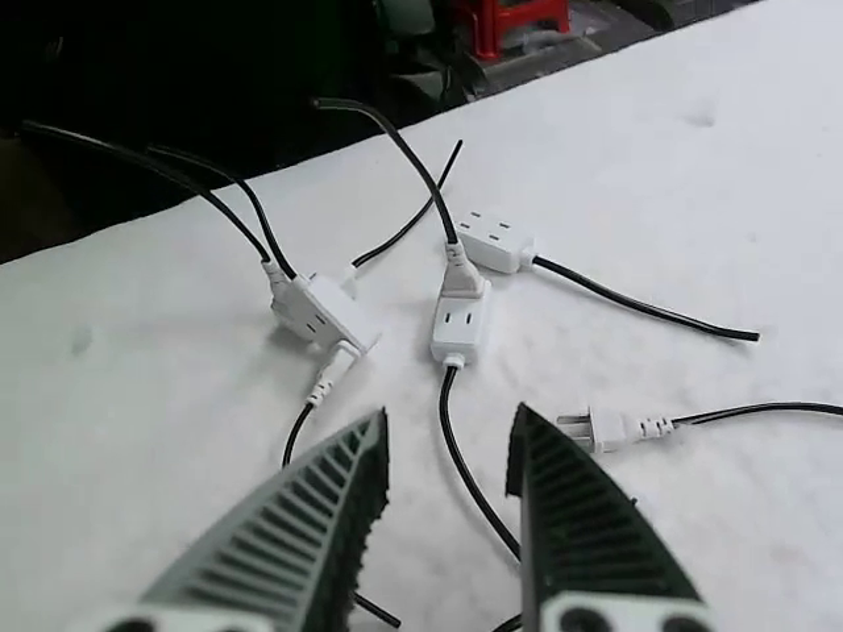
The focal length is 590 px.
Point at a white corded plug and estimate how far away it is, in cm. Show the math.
Location: (601, 431)
Endpoints: (612, 450), (617, 411)
Apparent size = sqrt((617 - 612)^2 + (450 - 411)^2) = 39 px
Real size: about 1.9 cm
Distance = focal length * real size / apparent size = 590 * 1.9 / 39 = 28.7 cm
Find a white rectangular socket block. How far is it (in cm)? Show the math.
Location: (498, 246)
Endpoints: (485, 267), (502, 218)
Apparent size = sqrt((502 - 485)^2 + (267 - 218)^2) = 52 px
Real size: about 3.3 cm
Distance = focal length * real size / apparent size = 590 * 3.3 / 52 = 37.4 cm
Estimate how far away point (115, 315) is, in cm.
40.7
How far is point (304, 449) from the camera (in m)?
0.315
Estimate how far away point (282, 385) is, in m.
0.346
